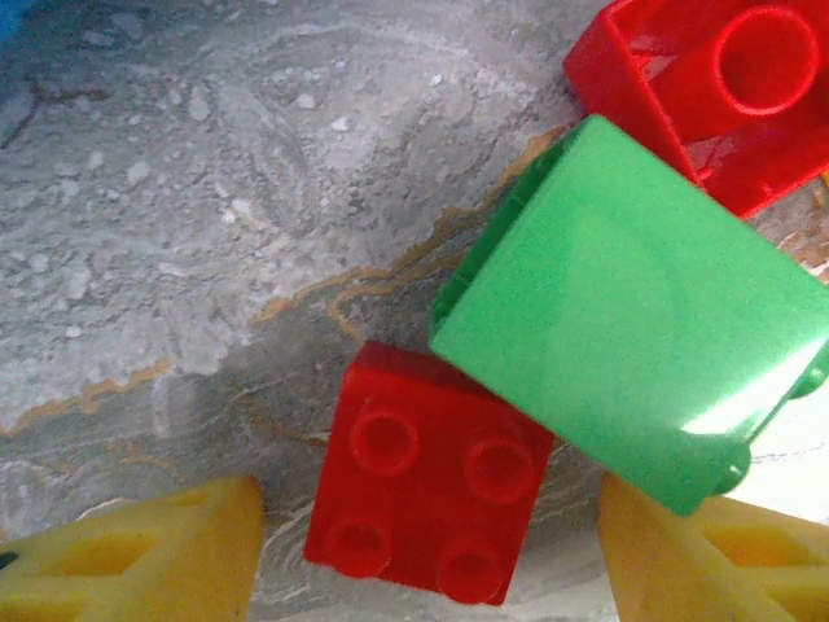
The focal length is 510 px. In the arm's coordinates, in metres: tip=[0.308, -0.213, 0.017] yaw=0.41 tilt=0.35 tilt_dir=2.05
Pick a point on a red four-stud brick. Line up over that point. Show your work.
Red four-stud brick: pixel (428, 473)
Where the gripper would land: (428, 503)
Offset right in the image ≈ 0.001 m
Offset up in the image ≈ 0.014 m
Image right, in the arm's axes = (cos(yaw), sin(yaw)) = (cos(0.41), sin(0.41)) = (0.917, 0.399)
Image up, in the arm's axes = (-sin(yaw), cos(yaw)) = (-0.399, 0.917)
Move = offset right × image right + offset up × image up = 0.001 × (0.917, 0.399) + 0.014 × (-0.399, 0.917) = (-0.005, 0.013) m
New position = tip + move = (0.308, -0.213) + (-0.005, 0.013) = (0.303, -0.200) m
Length of the move = √((-0.005)² + 0.013²) = 0.014 m
Lined up to begin with (within 0.02 m)? 0.014 < 0.02, so yes
